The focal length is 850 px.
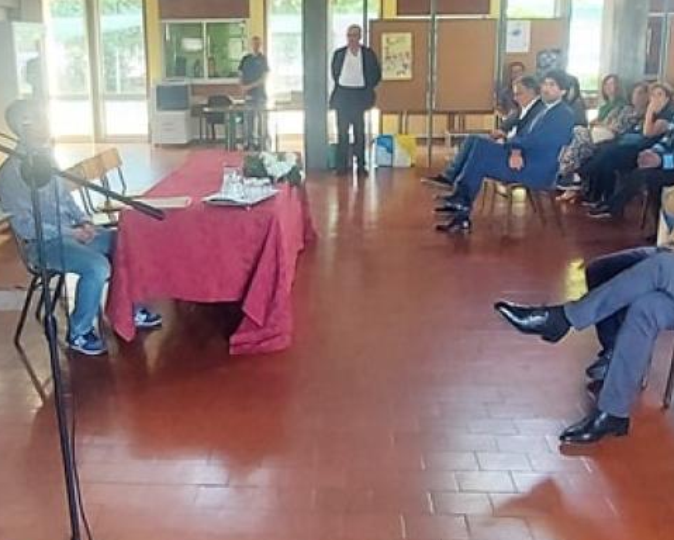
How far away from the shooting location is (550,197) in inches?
287

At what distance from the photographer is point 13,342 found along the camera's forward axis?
13.2ft

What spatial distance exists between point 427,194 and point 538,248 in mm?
2004

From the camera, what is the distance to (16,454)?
2.95m

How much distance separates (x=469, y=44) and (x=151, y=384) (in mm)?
7277

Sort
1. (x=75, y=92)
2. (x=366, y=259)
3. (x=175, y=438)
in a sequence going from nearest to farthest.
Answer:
(x=175, y=438) → (x=366, y=259) → (x=75, y=92)

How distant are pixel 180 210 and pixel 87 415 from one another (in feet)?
3.27

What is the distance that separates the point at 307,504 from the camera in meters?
2.64

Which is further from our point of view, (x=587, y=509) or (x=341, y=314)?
(x=341, y=314)

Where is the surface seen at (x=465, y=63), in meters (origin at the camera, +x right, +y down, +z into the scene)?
(1.46, -2.37, 9.78)

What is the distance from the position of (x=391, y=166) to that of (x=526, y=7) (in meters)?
5.18

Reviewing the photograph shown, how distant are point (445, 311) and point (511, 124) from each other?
3.47 m

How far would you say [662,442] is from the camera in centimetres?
310

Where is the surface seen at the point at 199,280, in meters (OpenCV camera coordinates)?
(-0.62, 0.05, 3.82)

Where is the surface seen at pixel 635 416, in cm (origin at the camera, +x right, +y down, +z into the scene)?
(113, 55, 330)

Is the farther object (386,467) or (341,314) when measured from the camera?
(341,314)

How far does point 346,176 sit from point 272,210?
499cm

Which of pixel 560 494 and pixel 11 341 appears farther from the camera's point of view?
pixel 11 341

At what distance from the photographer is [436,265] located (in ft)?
17.7

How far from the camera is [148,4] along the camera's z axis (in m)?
12.2

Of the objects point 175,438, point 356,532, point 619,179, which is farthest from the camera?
point 619,179

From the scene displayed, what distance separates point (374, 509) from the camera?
8.58ft

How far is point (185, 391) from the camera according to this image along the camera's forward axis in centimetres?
347
